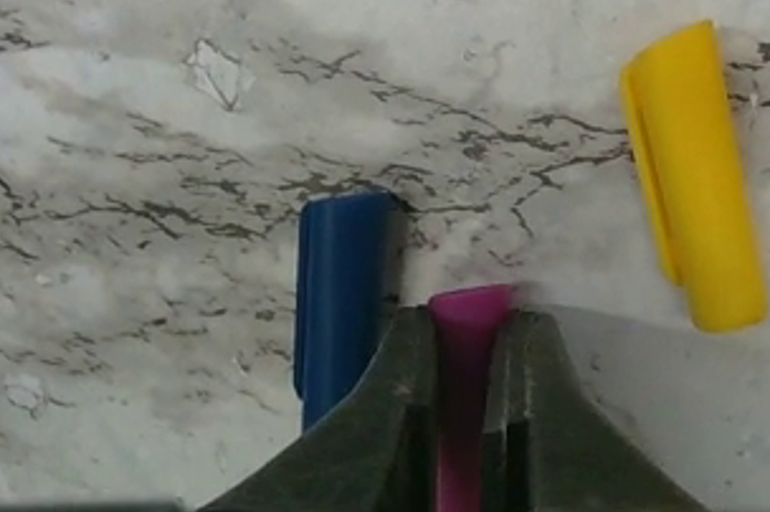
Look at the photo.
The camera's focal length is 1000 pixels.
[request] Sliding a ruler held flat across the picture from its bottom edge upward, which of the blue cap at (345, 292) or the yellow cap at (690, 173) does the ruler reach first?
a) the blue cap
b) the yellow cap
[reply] a)
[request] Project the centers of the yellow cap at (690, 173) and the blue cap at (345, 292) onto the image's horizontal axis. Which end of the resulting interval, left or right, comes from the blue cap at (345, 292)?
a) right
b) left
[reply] b)
